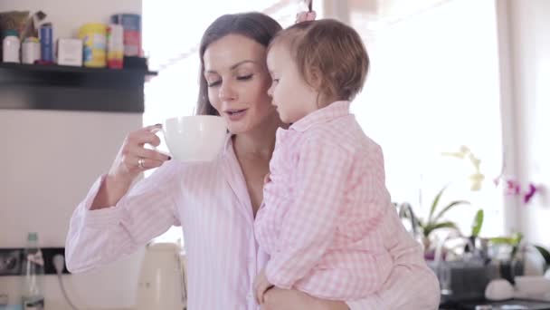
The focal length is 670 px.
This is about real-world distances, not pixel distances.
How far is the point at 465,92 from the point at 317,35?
3788 millimetres

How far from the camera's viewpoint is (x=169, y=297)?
2.37 m

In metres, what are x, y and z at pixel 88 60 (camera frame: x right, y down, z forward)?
(-0.71, -0.36, 2.54)

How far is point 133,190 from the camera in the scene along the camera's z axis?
145 centimetres

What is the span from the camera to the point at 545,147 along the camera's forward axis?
14.7 feet

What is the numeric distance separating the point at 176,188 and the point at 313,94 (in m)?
0.40

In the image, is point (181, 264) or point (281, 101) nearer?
point (281, 101)

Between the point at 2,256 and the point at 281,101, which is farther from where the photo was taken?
the point at 2,256

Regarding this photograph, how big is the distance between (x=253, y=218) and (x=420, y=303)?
1.26 feet

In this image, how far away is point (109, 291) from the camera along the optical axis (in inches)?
101

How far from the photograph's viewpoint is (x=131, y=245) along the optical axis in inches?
55.8

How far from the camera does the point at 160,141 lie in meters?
1.32

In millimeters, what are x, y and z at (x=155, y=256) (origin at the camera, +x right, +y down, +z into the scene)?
(-430, 362, 2389)

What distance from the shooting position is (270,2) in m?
4.35

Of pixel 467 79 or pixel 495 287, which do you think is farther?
pixel 467 79

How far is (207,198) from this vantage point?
1438mm

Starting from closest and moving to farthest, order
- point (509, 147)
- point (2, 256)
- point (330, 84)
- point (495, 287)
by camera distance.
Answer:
point (330, 84) < point (2, 256) < point (495, 287) < point (509, 147)

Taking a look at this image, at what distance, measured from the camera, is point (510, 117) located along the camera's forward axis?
4727 millimetres

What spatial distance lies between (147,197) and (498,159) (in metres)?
3.78

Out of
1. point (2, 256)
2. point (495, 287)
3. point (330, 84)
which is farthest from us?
point (495, 287)

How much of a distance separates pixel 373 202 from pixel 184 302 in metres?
1.35

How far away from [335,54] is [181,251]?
1.79 metres

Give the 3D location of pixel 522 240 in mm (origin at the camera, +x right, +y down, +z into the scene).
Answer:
(1709, 591, 4602)
